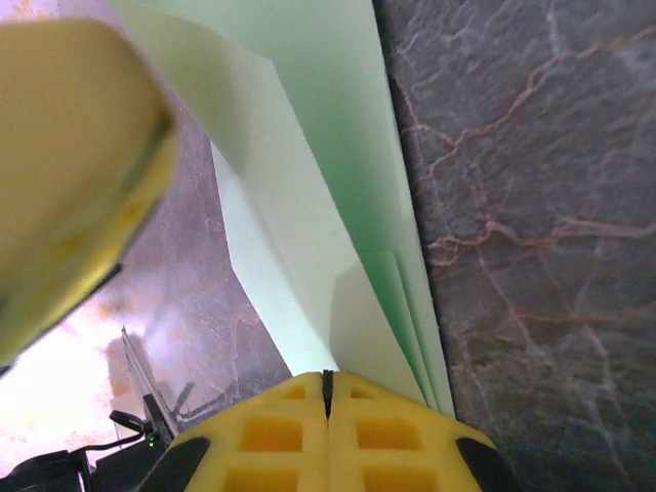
(1) Does the surface at x=148, y=250 appear closer to the camera than the surface at x=358, y=257 in this picture?
Solution: no
(2) Checking: how far is the surface at x=290, y=214 from my camera right now? [cm]
Solution: 9.6 cm
(3) Can you tell how far the surface at x=545, y=280 is from the camera? [cm]
Solution: 5.3 cm
(4) Which one is closer to the lens, the surface at x=269, y=191 or the surface at x=431, y=174, in this image?
Solution: the surface at x=431, y=174
(5) Compute the depth of the surface at x=387, y=23 in camera coordinates. [cm]
Solution: 6.6 cm
